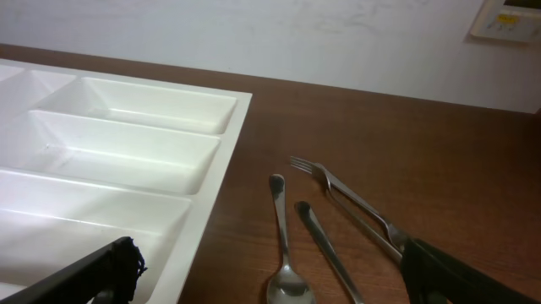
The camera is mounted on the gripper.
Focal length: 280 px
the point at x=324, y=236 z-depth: 289 mm
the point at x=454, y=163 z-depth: 419 mm
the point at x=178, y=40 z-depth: 581 mm
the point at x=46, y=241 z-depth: 253 mm
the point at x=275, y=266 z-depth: 257 mm
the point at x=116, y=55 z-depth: 608 mm
